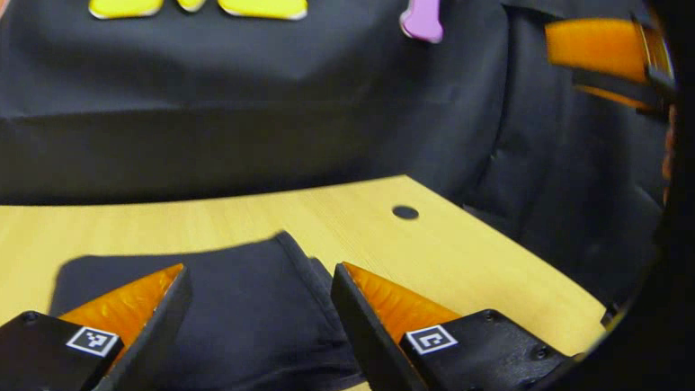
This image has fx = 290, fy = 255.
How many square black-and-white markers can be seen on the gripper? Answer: Two markers
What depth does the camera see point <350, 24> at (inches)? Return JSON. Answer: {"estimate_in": 16.8}
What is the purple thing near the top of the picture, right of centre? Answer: It is a smooth purple shape with a rounded lower end, set against the dark backdrop and cut off by the top of the picture.
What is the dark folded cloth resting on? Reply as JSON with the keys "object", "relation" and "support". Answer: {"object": "dark folded cloth", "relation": "on", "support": "wooden table"}
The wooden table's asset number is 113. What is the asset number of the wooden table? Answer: The wooden table's asset number is 113.
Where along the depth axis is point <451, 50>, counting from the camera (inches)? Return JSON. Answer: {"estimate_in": 23.2}
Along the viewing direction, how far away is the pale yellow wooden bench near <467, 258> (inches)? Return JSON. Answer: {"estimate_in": 16.9}
